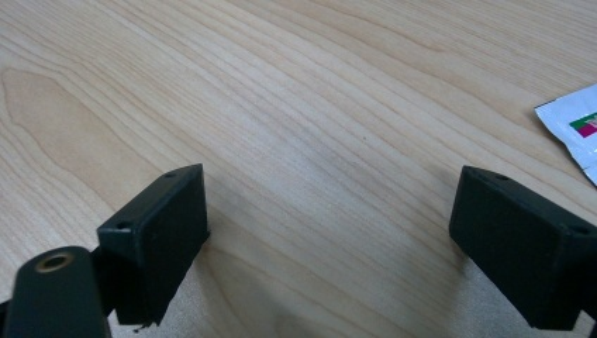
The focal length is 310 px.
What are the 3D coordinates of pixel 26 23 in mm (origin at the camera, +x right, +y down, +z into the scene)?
(-133, -71, 149)

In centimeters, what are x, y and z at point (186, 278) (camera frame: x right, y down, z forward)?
(-3.4, 3.4, 9.4)

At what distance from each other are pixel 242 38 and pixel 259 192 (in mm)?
79

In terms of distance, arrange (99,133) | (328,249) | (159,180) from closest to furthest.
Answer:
(159,180), (328,249), (99,133)

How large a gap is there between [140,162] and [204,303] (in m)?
0.06

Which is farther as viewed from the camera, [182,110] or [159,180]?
[182,110]

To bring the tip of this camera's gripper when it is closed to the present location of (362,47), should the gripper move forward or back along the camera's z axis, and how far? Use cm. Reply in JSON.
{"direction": "forward", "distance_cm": 2.8}

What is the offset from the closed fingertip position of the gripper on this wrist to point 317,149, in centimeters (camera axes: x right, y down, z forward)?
(-0.2, -1.4, 0.2)

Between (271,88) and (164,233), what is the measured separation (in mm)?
81

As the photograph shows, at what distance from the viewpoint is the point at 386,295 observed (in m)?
0.09

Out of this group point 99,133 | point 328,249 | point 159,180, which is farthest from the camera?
point 99,133

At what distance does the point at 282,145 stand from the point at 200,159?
0.100 feet

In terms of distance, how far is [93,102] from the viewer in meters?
0.13

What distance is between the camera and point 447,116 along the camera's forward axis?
0.12m

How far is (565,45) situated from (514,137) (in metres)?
0.06

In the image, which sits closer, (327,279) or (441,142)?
(327,279)

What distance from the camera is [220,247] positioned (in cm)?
9.8

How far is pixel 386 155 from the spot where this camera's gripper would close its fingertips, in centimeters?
2.6

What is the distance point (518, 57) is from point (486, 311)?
0.371 feet

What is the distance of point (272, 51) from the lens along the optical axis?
0.14 meters

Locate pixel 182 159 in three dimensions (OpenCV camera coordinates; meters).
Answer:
(-0.043, -0.003, 0.113)

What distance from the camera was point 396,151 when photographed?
114 millimetres

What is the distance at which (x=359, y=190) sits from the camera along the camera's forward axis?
10.7 cm

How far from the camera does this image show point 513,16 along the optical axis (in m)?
0.15

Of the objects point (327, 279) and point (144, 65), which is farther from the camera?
point (144, 65)

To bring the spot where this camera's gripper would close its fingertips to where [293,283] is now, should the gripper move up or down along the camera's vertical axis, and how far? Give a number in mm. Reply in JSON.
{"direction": "down", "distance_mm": 28}

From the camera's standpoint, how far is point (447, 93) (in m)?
0.13
